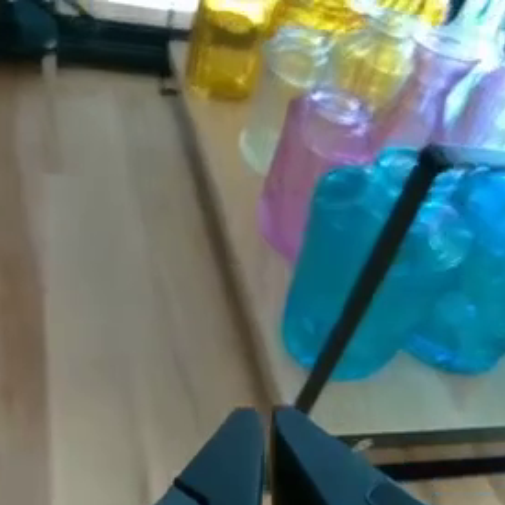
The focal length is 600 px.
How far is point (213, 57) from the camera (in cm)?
44.5
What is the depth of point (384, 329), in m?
0.25
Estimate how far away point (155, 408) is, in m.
0.30
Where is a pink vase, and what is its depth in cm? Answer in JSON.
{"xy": [325, 140], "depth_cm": 29.5}
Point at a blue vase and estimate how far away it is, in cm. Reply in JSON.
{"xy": [357, 191], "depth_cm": 23.7}
